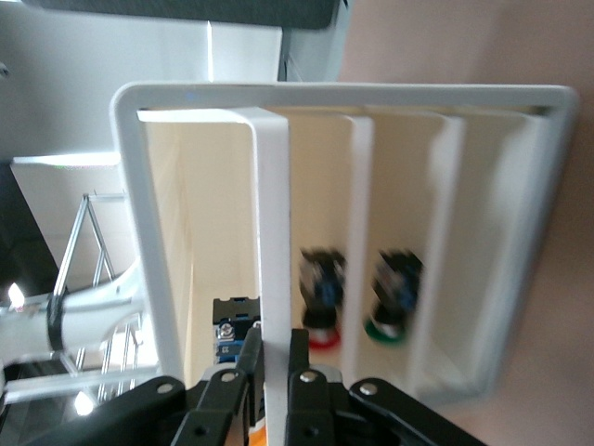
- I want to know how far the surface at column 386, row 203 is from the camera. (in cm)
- In this image, the depth of the surface at column 386, row 203 is roughly 28.3cm.
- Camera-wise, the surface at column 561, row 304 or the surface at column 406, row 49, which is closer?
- Out of the surface at column 561, row 304 and the surface at column 406, row 49, closest to the camera is the surface at column 561, row 304.
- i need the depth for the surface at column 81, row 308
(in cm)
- From where the picture was taken, the surface at column 81, row 308 is about 61.9cm away.
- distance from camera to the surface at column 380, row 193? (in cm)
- Looking through the camera, the surface at column 380, row 193 is about 27.4cm away.
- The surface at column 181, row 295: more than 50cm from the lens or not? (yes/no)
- No.
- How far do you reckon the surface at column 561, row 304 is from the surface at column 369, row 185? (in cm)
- distance from the surface at column 561, row 304 to the surface at column 369, row 185 is roughly 17.9cm
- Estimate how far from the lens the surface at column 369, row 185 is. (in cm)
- The surface at column 369, row 185 has a depth from the camera of 22.9cm.
